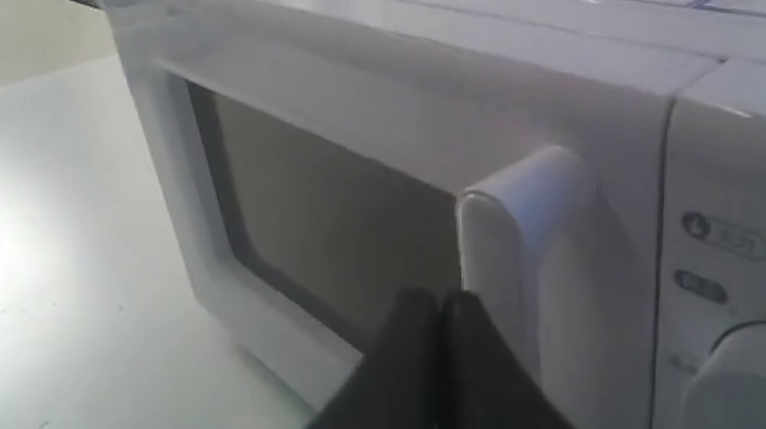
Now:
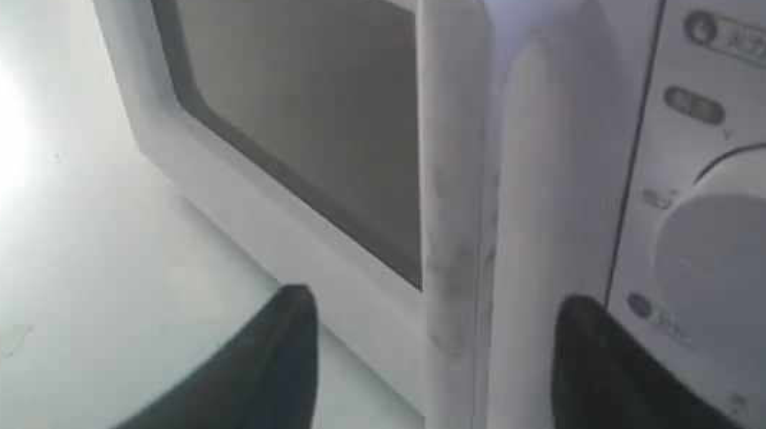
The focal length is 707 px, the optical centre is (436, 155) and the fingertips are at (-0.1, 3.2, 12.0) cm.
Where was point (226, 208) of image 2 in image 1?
[282, 356]
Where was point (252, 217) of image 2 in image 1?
[309, 364]
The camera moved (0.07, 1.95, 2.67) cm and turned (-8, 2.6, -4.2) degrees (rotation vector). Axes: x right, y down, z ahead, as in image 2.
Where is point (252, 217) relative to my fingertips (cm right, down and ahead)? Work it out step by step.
Same point in image 1: (309, 364)
Lens distortion: small
Corrected for the turn = (309, 364) rotated by (8, -2.6, 4.2) degrees = (269, 251)
Parallax in y = 251 − 217 = 34 px
Pixels from centre = 251 − 155 = 96 px
Depth = (focal length × move down − pixels from centre × move ahead) / parallax = (707 × 1.95 − 96 × 2.67) / 34 = (1378.65 − 256.32) / 34 = 1122.33 / 34 = 33.0 cm
Right of the camera = (x − centre x) × depth / focal length = (252 − 436) × 33.0 / 707 = -8.6 cm
Down from the camera = (y − centre y) × depth / focal length = (217 − 155) × 33.0 / 707 = 2.9 cm
From the fingertips = (right, down, depth) − fingertips = (-8.6, 2.9, 33.0) − (-0.1, 3.2, 12.0) = (-8.5, -0.3, 21.0) cm
Between the fingers? no
